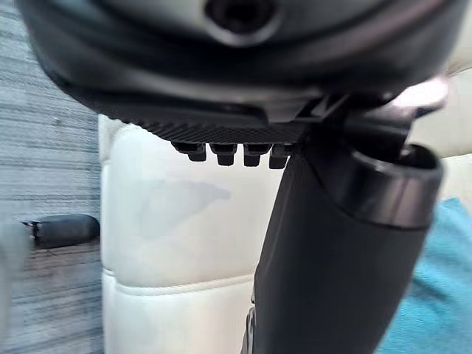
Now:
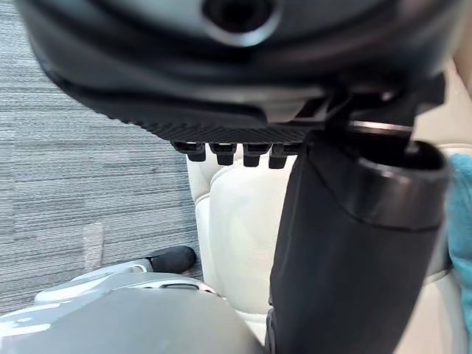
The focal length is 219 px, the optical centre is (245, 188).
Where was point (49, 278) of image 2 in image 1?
out of view
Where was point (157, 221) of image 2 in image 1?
[54, 183]
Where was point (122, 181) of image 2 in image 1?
[13, 127]
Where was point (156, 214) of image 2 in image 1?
[54, 174]
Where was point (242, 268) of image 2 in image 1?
[130, 239]
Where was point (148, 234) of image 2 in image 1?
[40, 196]
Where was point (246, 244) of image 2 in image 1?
[138, 214]
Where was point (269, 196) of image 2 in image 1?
[168, 167]
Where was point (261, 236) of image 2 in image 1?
[153, 207]
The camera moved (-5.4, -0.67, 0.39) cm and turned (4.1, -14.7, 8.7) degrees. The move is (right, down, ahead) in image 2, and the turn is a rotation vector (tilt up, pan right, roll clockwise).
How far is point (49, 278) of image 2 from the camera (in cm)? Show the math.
Match in image 1: out of view, so can't triangulate
Estimated depth: about 49.2 cm
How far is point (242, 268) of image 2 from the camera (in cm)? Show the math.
Match in image 1: (130, 239)
Lens distortion: small
Corrected for the turn = (130, 239) rotated by (-4.1, 14.7, -8.7) degrees = (202, 262)
Shift in x = 202 - 242 = -40 px
Pixels from centre = 202 - 245 = -43 px
Depth = (focal length * move right - pixels from centre * move ahead) / shift = (219 * (-5.4) - (-43) * 0.39) / (-40) = (-1182.6 - (-16.77)) / (-40) = -1165.83 / (-40) = 29.1 cm
